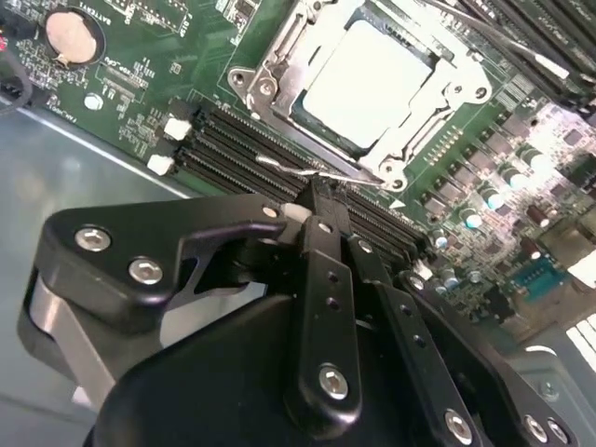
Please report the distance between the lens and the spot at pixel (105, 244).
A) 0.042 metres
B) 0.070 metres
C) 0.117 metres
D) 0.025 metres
B
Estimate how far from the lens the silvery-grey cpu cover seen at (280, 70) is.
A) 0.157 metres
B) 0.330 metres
A
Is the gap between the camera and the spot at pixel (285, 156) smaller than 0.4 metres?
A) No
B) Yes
B
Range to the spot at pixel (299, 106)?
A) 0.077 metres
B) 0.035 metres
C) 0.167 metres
C
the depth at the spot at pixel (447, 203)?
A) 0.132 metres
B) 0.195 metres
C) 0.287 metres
B
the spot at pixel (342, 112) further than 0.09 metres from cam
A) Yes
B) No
A
